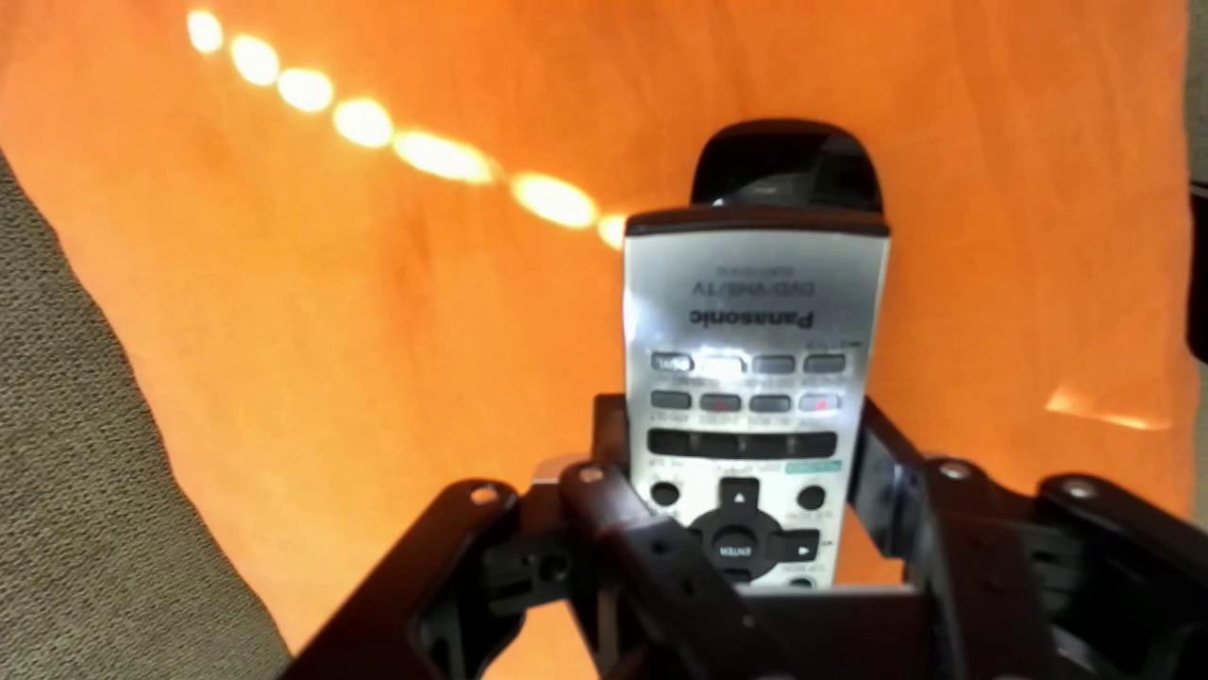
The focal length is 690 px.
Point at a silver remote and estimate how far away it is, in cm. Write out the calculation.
Position in the image: (752, 280)
Edge pixels: (625, 390), (863, 400)
Size in pixels = √((863 - 625)² + (400 - 390)²) = 238 px
True size ≈ 4.8 cm
Depth = focal length × true size / size in pixels = 690 × 4.8 / 238 = 13.9 cm
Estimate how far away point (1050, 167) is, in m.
0.191
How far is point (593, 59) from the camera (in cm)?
17.5
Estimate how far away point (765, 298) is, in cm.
13.2
